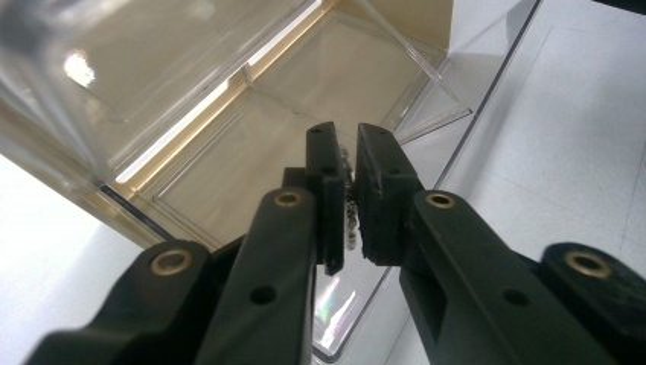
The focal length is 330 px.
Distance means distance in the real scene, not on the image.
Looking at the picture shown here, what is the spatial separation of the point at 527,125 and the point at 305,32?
200 mm

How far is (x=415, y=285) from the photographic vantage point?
0.270 feet

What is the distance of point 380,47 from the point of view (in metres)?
0.289

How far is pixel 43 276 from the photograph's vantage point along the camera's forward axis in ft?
0.653

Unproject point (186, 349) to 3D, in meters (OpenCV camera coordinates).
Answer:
(-0.023, 0.028, 0.055)

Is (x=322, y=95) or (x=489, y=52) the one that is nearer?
(x=322, y=95)

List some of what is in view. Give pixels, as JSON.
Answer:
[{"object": "pulled-out clear drawer", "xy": [302, 126]}]

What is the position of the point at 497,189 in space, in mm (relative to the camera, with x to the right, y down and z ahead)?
(119, 4, 225)

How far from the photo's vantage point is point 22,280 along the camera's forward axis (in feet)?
0.648

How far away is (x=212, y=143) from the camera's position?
0.239 m

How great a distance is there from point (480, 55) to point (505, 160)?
0.360ft

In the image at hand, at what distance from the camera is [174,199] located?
21.8cm

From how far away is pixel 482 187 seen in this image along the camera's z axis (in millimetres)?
225

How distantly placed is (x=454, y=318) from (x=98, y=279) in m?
0.214

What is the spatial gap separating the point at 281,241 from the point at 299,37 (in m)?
0.267

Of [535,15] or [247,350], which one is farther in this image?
[535,15]

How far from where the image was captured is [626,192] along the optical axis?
0.223m

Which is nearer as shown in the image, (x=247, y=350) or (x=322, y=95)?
(x=247, y=350)
